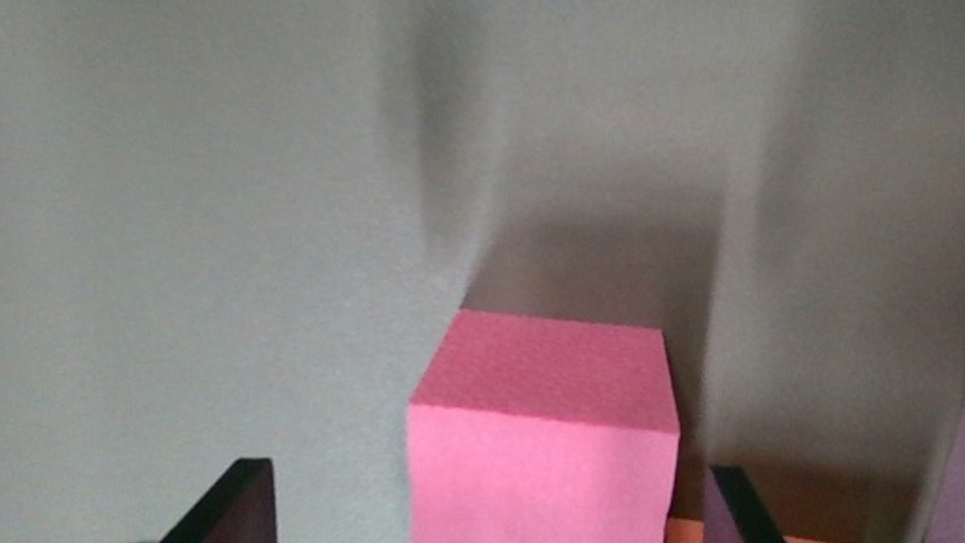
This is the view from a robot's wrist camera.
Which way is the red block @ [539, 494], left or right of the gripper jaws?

Going by the photo, right.

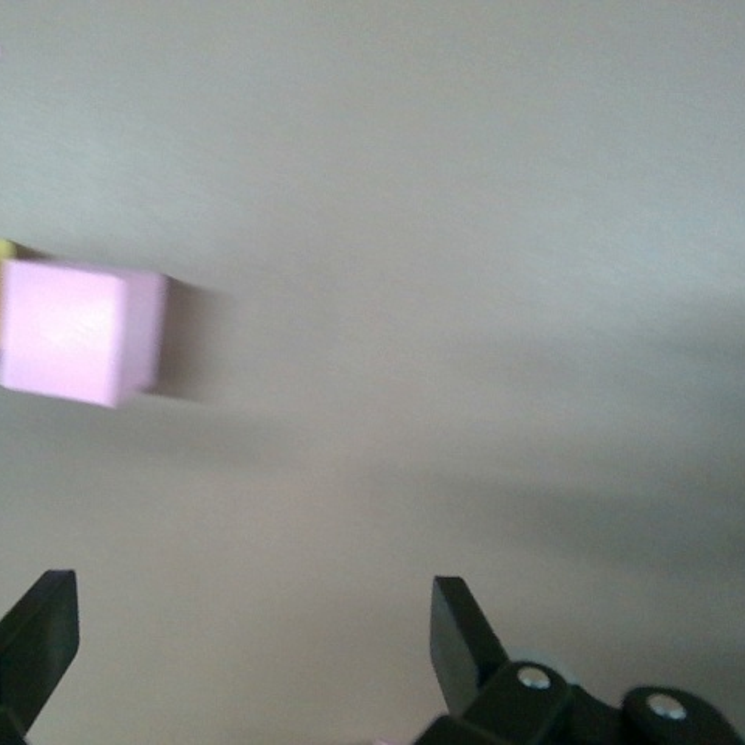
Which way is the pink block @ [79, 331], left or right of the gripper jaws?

Going by the photo, left.

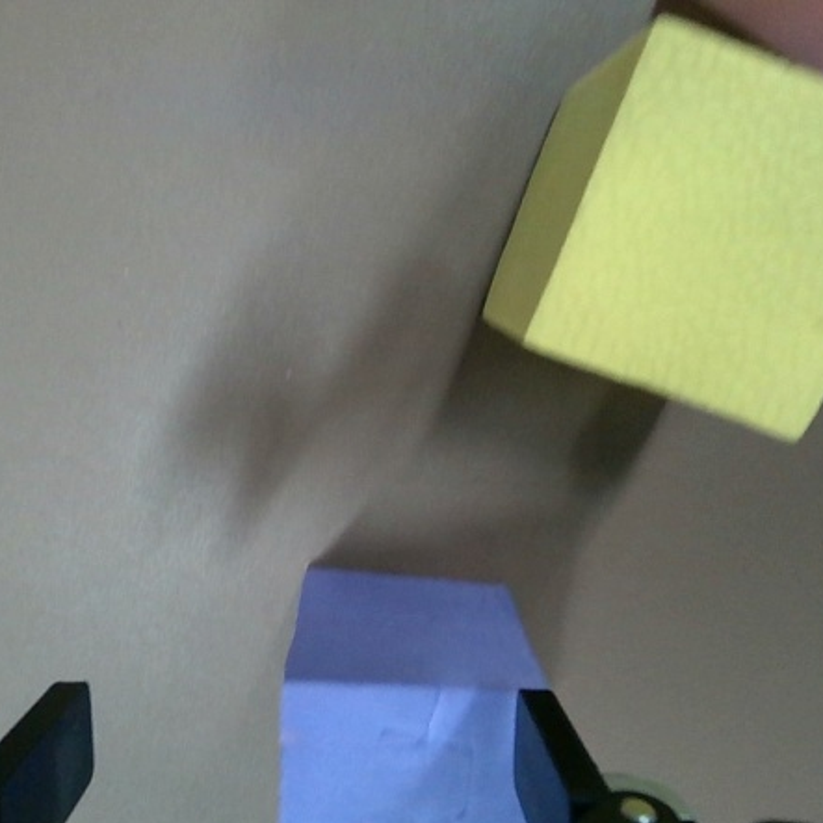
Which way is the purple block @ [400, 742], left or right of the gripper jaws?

Going by the photo, right.

